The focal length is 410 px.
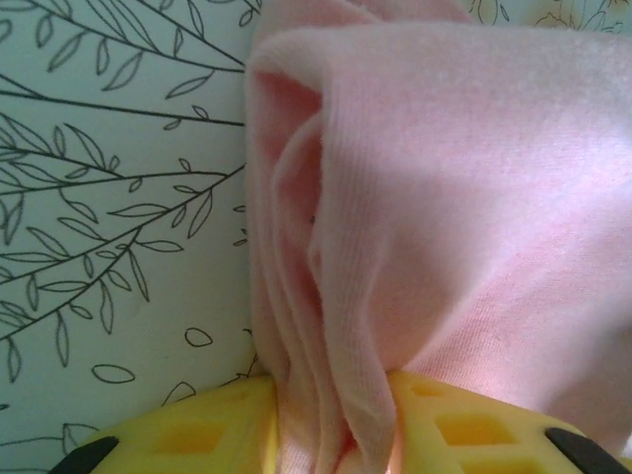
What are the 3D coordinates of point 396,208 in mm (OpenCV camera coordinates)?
(17, -6, 84)

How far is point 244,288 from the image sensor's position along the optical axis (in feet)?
0.271

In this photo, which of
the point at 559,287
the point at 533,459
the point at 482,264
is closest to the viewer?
the point at 533,459

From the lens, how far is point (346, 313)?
0.268ft

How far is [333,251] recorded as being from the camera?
0.080 meters

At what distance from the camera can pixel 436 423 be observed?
0.068 meters

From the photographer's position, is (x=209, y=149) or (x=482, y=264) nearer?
(x=209, y=149)

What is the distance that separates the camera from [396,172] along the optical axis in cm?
8.1

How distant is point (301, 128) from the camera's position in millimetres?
76

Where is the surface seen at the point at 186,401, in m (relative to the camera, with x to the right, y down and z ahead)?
(-0.025, 0.031, 0.077)

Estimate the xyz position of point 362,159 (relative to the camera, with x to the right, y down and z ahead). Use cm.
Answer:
(0.9, -1.5, 7.7)

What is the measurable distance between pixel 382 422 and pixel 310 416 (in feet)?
0.062

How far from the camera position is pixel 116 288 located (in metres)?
0.069

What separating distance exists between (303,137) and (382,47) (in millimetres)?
24

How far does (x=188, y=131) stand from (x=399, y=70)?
42 mm

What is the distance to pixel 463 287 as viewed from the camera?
0.102 meters

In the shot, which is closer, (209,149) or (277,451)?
(209,149)

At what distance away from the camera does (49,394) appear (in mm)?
67

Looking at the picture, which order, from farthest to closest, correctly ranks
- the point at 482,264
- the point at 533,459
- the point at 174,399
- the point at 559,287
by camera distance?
the point at 559,287, the point at 482,264, the point at 174,399, the point at 533,459

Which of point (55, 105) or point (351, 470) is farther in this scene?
point (351, 470)

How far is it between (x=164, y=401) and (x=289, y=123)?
59 mm

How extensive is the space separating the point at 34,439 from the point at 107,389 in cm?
1.2
